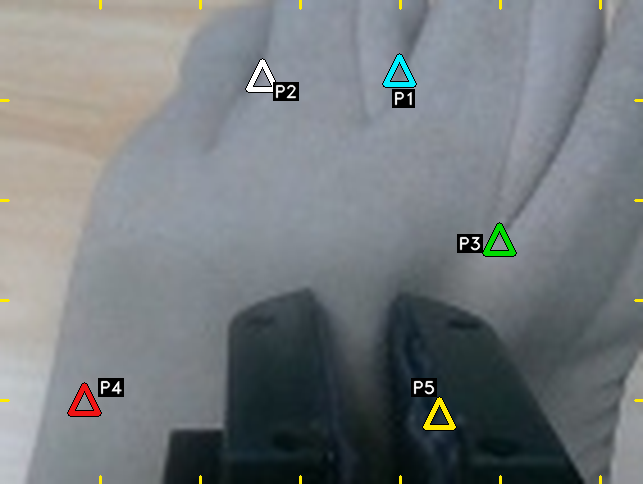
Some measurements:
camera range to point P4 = 10.3 cm
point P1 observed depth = 12.5 cm
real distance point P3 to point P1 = 2.9 cm
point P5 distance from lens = 7.9 cm
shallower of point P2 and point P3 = point P3
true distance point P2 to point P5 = 6.3 cm
